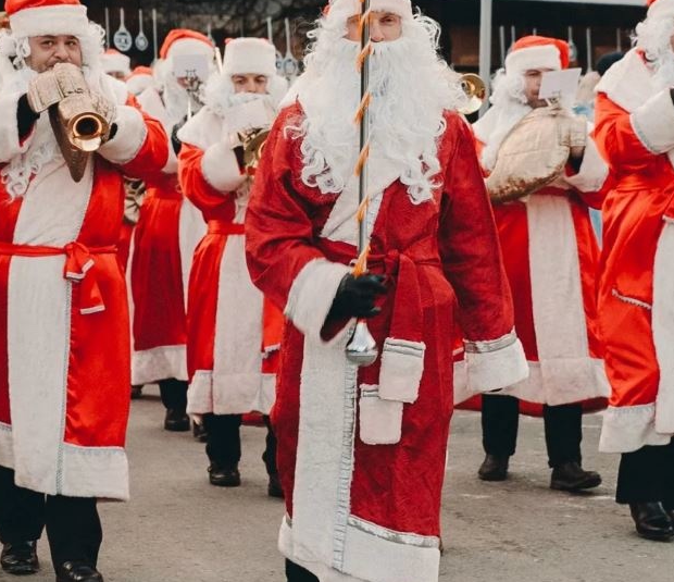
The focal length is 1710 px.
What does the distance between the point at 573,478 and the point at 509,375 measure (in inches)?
118

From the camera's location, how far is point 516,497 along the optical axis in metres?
7.72

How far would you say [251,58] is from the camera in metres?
8.27

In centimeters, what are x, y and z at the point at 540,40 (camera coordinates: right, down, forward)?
(100, -122, 838)

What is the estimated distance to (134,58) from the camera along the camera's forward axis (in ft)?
52.8

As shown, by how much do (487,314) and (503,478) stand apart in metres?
3.37

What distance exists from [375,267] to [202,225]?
17.1ft

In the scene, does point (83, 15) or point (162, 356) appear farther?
point (162, 356)

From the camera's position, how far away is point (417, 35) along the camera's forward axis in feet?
16.0

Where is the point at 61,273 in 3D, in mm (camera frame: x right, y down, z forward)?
(-945, -60, 5851)

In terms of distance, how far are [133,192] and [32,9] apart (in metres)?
5.02

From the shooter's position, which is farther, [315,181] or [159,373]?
[159,373]

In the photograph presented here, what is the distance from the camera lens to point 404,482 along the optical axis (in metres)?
4.66

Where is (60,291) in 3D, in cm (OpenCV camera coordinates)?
(-95, 0, 585)

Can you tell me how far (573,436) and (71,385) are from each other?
2938 millimetres

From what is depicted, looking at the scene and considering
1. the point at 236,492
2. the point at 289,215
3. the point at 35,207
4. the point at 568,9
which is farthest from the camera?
the point at 568,9

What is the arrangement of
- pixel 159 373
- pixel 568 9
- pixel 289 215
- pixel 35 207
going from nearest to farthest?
pixel 289 215 < pixel 35 207 < pixel 159 373 < pixel 568 9

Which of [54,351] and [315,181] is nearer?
[315,181]

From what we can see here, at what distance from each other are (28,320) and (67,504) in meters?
0.65

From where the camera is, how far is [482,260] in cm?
491

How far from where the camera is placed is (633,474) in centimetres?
679

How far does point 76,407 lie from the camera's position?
5868 mm

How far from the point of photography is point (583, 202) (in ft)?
26.6
